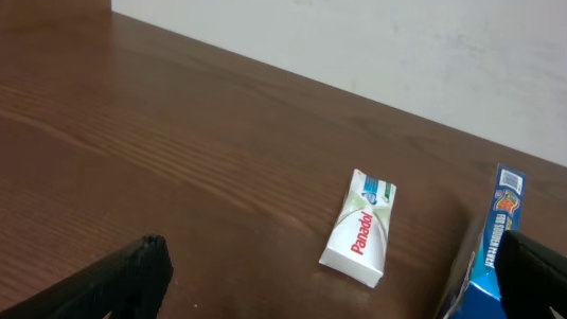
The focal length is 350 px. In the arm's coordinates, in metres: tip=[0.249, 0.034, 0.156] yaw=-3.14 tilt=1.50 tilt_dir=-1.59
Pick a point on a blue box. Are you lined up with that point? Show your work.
Blue box: at (468, 302)
Where the gripper would land if lowered straight down: below the picture
Offset right in the picture: about 0.109 m
Offset up in the picture: about 0.053 m
Picture right, in the arm's axes = (cos(yaw), sin(yaw)) = (cos(-3.14), sin(-3.14)) = (-1.000, -0.002)
Picture up, in the arm's axes = (-sin(yaw), cos(yaw)) = (0.002, -1.000)
Move = offset right * picture right + offset up * picture up = 0.109 * (-1.000, -0.002) + 0.053 * (0.002, -1.000) = (-0.109, -0.053) m
Goal = tip + move = (0.249, 0.034) + (-0.109, -0.053) = (0.140, -0.019) m
Distance to move = sqrt((-0.109)^2 + (-0.053)^2) = 0.121 m
Lined up (within 0.02 m)? 0.121 >= 0.02, so no
